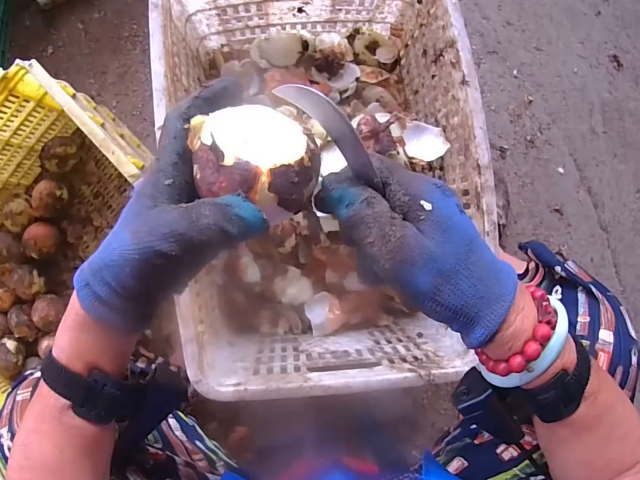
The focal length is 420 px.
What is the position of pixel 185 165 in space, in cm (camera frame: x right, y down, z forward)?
(-7.8, -4.7, 23.6)

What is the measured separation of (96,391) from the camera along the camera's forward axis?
0.23 metres

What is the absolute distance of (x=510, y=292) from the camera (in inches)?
8.50

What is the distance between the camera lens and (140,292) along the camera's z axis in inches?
8.96

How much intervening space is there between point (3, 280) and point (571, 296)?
2.847ft

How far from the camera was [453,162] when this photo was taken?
51.1cm

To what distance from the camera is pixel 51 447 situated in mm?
204

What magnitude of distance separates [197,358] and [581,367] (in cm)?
36.4

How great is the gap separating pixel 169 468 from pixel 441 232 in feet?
1.04

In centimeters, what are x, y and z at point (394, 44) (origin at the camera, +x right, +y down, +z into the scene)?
(13.5, -33.3, 64.1)

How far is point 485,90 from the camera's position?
74.2 cm

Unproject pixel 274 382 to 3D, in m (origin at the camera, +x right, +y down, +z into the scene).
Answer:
(-0.048, 0.154, 0.428)

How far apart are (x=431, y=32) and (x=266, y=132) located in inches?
15.18

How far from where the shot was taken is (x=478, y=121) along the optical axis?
430mm

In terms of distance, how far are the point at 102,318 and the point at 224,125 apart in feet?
0.46

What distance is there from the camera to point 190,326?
1.354 ft

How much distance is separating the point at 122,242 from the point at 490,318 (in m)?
0.21

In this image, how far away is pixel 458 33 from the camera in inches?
16.69
